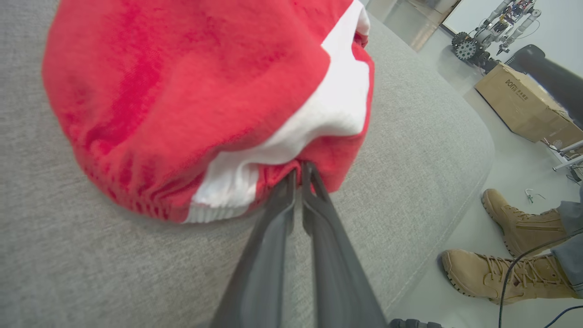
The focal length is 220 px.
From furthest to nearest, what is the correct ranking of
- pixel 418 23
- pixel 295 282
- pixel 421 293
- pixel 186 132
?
pixel 418 23 > pixel 421 293 > pixel 295 282 > pixel 186 132

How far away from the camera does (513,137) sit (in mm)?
1568

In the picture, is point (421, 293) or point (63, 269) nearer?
point (63, 269)

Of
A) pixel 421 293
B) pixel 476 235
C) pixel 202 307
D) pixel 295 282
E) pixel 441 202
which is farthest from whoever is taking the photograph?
pixel 476 235

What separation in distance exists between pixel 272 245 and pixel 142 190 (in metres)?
0.050

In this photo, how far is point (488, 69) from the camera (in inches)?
97.74

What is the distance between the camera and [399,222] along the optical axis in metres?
0.168

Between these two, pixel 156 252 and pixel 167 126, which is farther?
pixel 156 252

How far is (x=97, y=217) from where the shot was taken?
0.085 meters

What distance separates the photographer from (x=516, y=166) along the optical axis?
125.5 centimetres

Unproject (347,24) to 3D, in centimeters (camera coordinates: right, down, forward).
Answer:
(3.1, -7.3, 12.2)

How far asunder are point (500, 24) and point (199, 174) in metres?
3.642

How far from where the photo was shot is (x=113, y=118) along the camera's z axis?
81mm

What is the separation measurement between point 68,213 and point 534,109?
2310 mm

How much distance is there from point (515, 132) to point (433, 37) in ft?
5.363

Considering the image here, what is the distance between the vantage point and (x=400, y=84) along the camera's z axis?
289mm

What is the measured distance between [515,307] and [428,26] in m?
3.475

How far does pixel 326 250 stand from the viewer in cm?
6.5

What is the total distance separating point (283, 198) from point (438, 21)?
4.421 m

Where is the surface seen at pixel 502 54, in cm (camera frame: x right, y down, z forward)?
(255.7, -124.0, 257.0)

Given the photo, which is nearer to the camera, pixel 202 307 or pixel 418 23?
pixel 202 307

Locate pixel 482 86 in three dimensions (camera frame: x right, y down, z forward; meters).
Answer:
(1.678, -0.623, 1.895)

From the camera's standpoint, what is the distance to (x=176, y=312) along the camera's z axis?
84 mm
